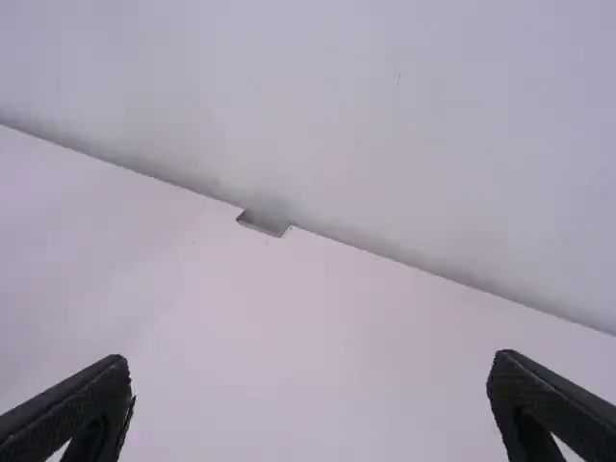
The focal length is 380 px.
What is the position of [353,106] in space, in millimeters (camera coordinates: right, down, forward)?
(47, -136, 396)

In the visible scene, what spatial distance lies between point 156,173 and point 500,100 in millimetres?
456

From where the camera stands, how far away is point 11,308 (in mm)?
342

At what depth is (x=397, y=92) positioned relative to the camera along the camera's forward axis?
0.37 meters

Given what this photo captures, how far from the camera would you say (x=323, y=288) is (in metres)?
0.41

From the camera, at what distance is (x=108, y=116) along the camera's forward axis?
53.1 centimetres

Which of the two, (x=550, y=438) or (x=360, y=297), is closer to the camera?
(x=550, y=438)

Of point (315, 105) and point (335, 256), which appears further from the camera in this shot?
point (335, 256)

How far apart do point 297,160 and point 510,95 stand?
0.23m

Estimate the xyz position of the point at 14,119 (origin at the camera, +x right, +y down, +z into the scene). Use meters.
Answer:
(-0.479, -0.188, 0.608)

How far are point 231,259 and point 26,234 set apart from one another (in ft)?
0.75

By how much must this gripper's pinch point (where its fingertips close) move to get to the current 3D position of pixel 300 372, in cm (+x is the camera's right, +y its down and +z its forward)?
(-0.8, 8.6, 23.7)

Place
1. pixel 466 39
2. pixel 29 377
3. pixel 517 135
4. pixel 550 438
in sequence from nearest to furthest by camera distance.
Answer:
pixel 550 438
pixel 29 377
pixel 466 39
pixel 517 135

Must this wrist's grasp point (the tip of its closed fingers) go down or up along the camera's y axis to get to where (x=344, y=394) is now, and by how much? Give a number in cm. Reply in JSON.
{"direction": "down", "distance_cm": 10.1}

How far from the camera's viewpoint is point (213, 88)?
44.6 centimetres

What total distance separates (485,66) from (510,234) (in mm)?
179

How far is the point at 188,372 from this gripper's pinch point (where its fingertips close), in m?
0.26

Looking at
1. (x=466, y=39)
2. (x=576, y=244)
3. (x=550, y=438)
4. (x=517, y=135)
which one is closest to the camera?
(x=550, y=438)

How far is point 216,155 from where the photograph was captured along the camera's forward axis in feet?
1.64

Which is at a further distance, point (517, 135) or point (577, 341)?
point (577, 341)

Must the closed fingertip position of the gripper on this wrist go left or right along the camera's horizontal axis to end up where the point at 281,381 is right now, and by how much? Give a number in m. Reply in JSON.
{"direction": "left", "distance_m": 0.024}

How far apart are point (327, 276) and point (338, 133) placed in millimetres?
160

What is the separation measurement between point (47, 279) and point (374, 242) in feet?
1.19

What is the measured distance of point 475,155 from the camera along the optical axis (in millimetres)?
377

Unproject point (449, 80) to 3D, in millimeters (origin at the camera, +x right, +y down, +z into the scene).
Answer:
(131, -144, 348)

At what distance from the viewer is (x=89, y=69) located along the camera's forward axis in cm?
49.6

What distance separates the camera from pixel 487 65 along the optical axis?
331mm
